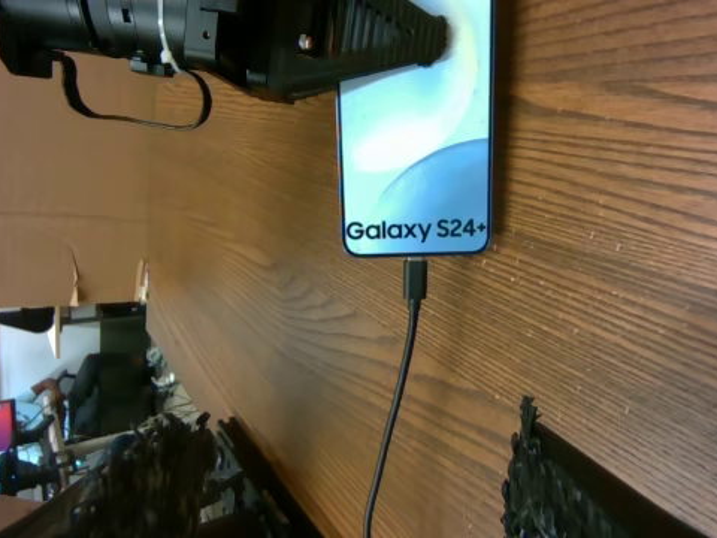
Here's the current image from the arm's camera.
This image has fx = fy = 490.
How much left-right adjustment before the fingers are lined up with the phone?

2.4cm right

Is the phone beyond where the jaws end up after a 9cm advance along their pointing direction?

yes

